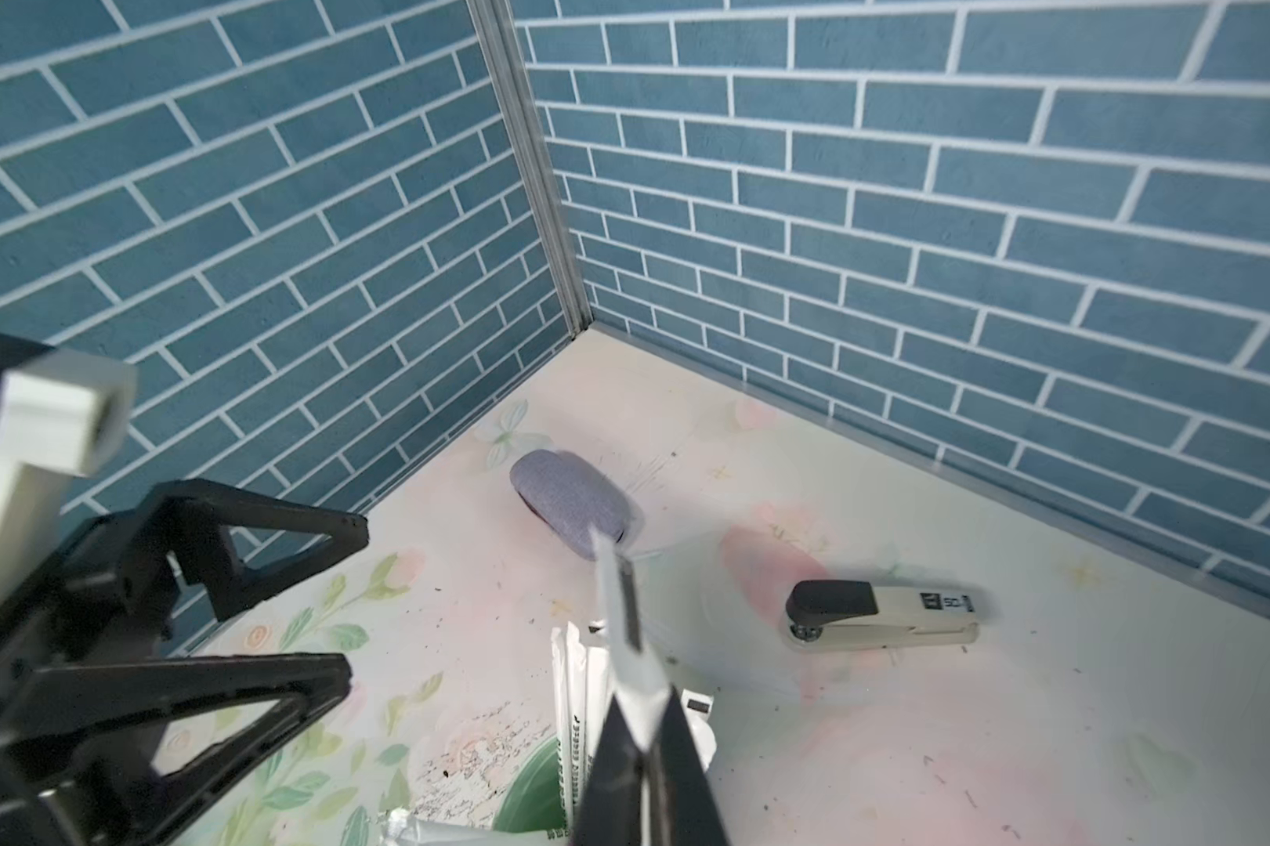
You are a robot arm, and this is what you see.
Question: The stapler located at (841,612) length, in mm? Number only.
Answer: 151

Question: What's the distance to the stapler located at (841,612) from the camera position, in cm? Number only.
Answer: 41.8

